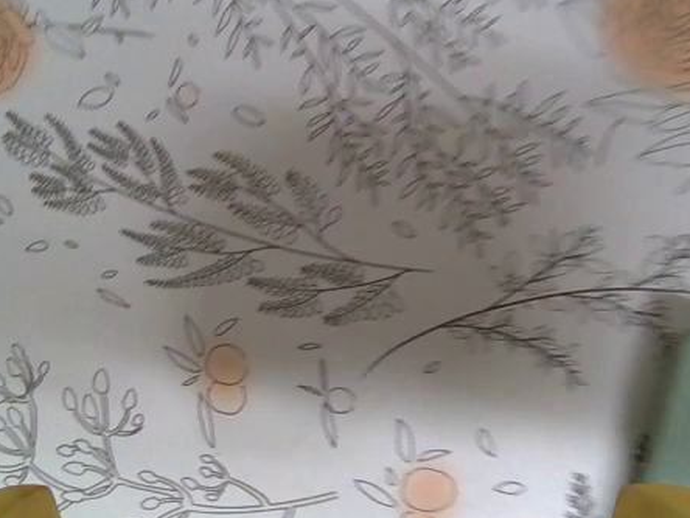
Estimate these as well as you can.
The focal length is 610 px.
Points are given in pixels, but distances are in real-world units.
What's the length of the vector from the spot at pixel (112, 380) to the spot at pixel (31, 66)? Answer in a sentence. Measured in 3D, the distance from the spot at pixel (112, 380) to the spot at pixel (31, 66) is 8.3 centimetres.
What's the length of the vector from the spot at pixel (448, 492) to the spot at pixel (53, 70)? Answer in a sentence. Measured in 3D, the distance from the spot at pixel (448, 492) to the spot at pixel (53, 70) is 14.5 centimetres.
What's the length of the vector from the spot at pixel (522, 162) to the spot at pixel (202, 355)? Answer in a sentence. Measured in 3D, the distance from the spot at pixel (522, 162) to the spot at pixel (202, 355) is 9.1 centimetres.
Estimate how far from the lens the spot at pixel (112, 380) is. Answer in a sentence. Along the camera's viewing axis, the spot at pixel (112, 380) is 15.2 centimetres out.
